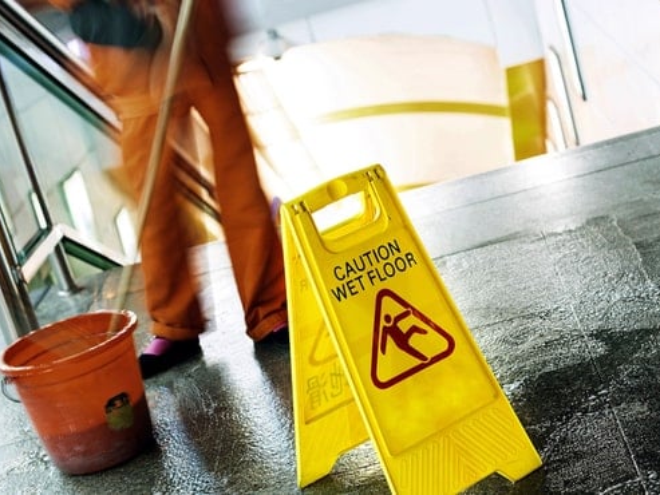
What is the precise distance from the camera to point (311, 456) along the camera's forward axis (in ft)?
8.42

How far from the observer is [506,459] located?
2.35 meters

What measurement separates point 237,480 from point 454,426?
0.64 m

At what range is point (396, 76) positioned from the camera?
17.9 m

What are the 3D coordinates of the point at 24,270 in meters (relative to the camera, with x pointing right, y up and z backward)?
(-1.22, -0.09, -4.52)

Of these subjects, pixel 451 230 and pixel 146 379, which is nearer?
pixel 146 379

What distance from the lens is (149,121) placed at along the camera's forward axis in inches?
134

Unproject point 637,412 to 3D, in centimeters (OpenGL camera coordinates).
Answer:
(69, -37, -250)

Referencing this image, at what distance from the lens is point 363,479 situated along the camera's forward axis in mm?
2566

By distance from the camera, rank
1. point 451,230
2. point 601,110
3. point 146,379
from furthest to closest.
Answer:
1. point 601,110
2. point 451,230
3. point 146,379

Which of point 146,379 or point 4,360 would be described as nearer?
point 4,360

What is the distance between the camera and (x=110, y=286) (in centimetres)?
481

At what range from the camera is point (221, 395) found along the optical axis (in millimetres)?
3273

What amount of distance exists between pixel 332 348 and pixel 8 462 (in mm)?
1153

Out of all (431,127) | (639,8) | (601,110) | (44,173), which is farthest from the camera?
(431,127)

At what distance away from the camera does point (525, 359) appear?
2.95 metres

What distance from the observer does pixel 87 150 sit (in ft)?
19.1

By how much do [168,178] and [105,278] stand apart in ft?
5.27

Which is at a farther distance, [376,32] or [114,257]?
[376,32]

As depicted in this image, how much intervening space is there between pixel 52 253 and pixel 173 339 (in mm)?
1476

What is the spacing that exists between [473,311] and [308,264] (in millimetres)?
1194

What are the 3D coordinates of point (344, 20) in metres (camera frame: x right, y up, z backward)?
(0.25, 3.78, -18.80)

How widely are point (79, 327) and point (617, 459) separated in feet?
5.15
